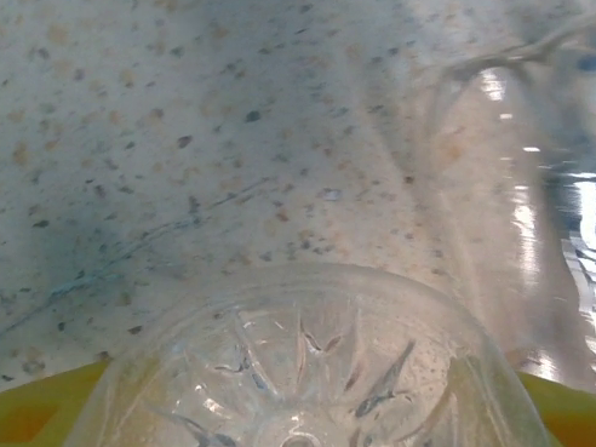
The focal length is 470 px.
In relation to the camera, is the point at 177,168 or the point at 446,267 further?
the point at 446,267

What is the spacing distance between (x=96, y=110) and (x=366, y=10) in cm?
7.9

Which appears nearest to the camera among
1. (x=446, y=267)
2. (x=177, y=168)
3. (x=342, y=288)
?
(x=177, y=168)

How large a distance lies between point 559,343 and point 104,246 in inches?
6.92

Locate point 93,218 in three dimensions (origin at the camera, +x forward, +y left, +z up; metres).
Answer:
(0.104, 0.045, 0.001)

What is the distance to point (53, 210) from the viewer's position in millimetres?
100

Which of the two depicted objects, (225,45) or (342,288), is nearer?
(225,45)

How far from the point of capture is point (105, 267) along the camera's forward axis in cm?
10.6

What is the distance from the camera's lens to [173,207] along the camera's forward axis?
11.2 centimetres

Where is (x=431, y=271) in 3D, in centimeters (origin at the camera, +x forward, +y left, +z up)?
(15.3, -4.3, -1.6)

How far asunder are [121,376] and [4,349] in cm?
3.6

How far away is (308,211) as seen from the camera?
0.425 feet

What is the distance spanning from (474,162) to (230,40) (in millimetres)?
90

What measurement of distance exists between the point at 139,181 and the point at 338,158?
0.178ft

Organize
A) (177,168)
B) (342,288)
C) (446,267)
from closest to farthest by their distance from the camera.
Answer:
(177,168) < (342,288) < (446,267)

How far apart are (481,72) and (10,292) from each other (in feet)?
0.486

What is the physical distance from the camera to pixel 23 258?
0.323ft

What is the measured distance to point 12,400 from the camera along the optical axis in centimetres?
7.3

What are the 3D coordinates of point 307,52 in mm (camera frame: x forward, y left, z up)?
(124, -2, 45)

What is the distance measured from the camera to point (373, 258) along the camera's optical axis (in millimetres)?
141

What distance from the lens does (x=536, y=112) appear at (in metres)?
0.169

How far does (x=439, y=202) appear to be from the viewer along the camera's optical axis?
0.151 m

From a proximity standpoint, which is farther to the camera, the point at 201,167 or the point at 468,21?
the point at 468,21
